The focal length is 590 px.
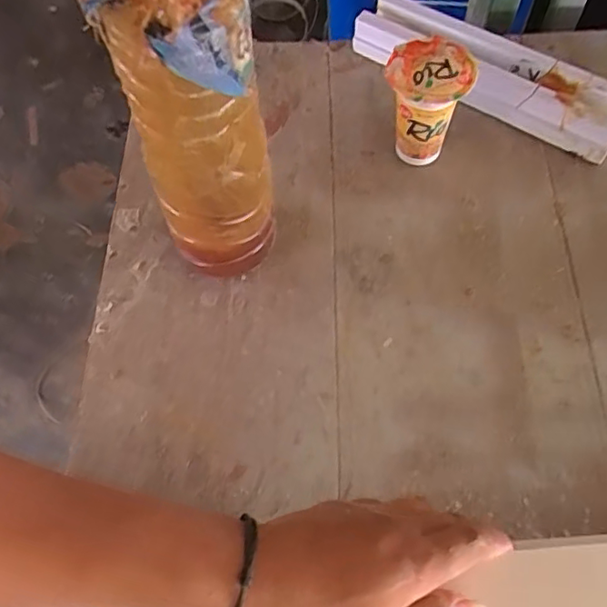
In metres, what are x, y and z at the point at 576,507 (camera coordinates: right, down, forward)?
(0.194, 0.145, 0.422)

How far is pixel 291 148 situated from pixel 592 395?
352mm

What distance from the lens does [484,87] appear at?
22.65 inches

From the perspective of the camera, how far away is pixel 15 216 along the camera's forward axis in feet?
5.246

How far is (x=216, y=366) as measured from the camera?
1.569 feet

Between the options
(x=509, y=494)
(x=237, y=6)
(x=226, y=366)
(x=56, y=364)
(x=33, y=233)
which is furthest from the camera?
(x=33, y=233)

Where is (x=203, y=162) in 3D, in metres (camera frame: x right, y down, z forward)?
(-0.062, -0.088, 0.370)

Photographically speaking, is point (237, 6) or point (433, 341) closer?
point (237, 6)

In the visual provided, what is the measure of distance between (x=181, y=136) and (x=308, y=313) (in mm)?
200

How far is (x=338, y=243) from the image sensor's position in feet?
1.739

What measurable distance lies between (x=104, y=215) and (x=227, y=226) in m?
1.227

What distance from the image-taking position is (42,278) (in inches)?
59.54

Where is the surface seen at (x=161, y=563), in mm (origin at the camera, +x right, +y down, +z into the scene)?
(-64, 118, 269)

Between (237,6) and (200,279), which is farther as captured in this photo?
(200,279)

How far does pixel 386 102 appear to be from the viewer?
606 mm

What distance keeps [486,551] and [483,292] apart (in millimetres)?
250

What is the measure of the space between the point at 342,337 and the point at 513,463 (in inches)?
6.35

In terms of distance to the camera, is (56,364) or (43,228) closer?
(56,364)

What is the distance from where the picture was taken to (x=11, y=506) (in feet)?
0.900

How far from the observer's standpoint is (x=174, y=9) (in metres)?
0.276

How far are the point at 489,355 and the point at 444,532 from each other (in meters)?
0.207

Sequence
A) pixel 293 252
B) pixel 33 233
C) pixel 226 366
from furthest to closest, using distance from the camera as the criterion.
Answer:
pixel 33 233 > pixel 293 252 > pixel 226 366

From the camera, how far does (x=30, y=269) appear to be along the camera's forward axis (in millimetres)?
1526
